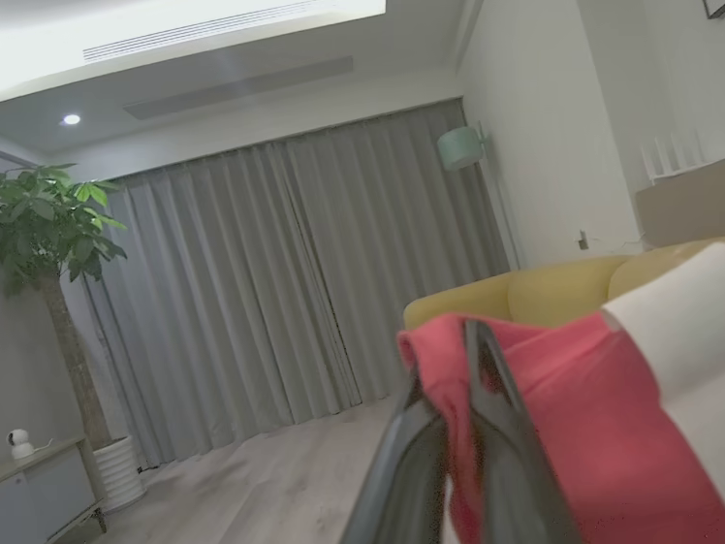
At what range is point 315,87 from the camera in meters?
3.606

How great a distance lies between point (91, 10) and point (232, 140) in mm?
1103

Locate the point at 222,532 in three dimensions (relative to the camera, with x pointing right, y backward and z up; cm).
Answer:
(-57.0, -202.2, -107.5)

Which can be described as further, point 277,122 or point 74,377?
point 277,122

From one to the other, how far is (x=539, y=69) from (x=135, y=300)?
3.025 meters

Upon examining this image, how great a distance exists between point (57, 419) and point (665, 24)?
11.536ft

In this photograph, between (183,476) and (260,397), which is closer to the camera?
(183,476)

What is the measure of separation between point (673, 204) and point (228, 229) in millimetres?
2941

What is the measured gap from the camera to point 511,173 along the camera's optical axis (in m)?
2.964

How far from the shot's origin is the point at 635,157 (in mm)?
1678

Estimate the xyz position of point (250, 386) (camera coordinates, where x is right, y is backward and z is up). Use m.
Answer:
(-0.783, -3.577, -0.827)

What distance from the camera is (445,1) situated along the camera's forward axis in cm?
285.1

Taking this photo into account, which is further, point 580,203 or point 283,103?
point 283,103

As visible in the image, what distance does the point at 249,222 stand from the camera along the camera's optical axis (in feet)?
11.909

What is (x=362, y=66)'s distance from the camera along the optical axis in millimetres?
3476

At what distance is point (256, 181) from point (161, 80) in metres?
0.834

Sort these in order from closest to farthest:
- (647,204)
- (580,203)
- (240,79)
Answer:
(647,204)
(580,203)
(240,79)

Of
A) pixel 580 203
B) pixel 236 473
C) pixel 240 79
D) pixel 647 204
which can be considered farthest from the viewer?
pixel 240 79

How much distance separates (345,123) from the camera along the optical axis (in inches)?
142.29

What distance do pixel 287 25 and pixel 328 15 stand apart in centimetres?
24.1

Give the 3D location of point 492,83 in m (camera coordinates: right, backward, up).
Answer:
(0.797, -2.881, 1.156)

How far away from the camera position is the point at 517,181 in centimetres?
293.4

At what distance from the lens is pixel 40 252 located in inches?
111.05
